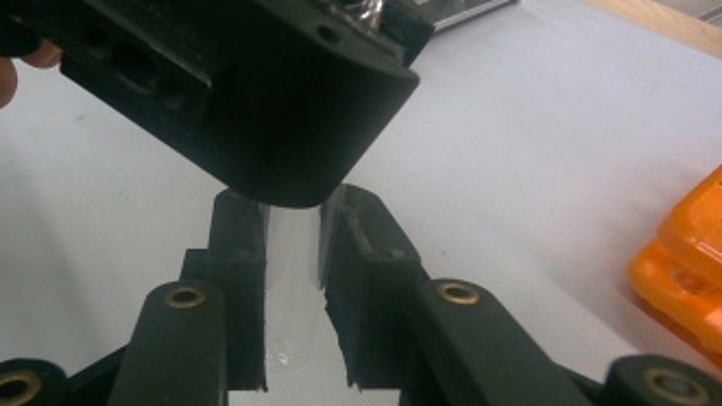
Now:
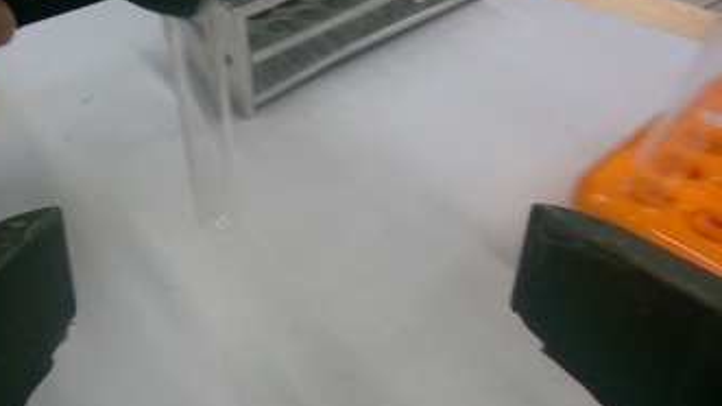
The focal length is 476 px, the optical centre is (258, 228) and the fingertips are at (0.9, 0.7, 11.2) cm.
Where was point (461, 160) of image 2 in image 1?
[515, 177]
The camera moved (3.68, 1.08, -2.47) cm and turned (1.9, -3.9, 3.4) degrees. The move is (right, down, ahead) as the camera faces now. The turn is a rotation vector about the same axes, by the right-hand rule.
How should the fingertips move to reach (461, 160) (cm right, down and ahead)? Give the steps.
Same point in image 1: (515, 177)
Lens distortion: small
With the camera's turn undone = (515, 177) rotated by (-1.9, 3.9, -3.4) degrees = (554, 175)
Parallax in x = 554 - 461 = 93 px
Pixels from centre = 554 - 258 = 296 px
Depth = (focal length · move right - pixels from centre · move ahead) / parallax = (476 · 3.68 - 296 · (-2.47)) / 93 = (1751.68 - (-731.12)) / 93 = 2482.8 / 93 = 26.7 cm
Right of the camera = (x - centre x) · depth / focal length = (461 - 258) · 26.7 / 476 = 11.4 cm
Down from the camera = (y - centre y) · depth / focal length = (160 - 228) · 26.7 / 476 = -3.8 cm
Offset = (right, down, depth) - fingertips = (11.4, -3.8, 26.7) - (0.9, 0.7, 11.2) = (10.5, -4.5, 15.5) cm
Between the fingers? no
